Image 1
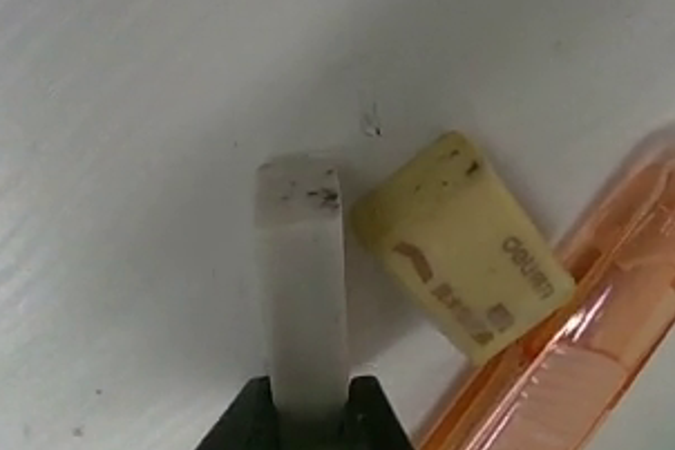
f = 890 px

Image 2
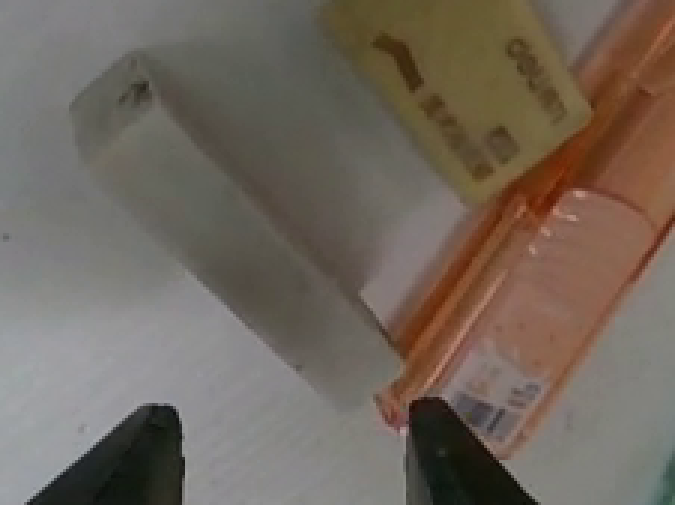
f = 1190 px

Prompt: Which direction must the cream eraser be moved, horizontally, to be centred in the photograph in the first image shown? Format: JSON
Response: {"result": "left"}

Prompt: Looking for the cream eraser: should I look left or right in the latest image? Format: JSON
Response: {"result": "left"}

